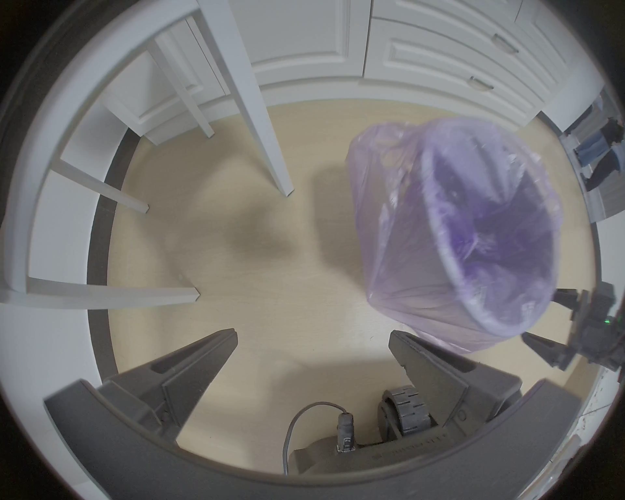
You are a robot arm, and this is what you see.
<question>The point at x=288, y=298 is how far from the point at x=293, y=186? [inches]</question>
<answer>Approx. 9.9 inches.</answer>
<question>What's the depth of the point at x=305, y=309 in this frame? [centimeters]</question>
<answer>Approx. 33.1 centimeters.</answer>
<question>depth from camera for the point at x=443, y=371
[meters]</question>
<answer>Approx. 0.045 meters.</answer>
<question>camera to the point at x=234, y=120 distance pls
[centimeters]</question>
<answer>Approx. 43.6 centimeters.</answer>
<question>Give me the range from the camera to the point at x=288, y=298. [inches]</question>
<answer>Approx. 13.3 inches.</answer>
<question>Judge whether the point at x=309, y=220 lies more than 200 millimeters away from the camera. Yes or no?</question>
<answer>Yes.</answer>
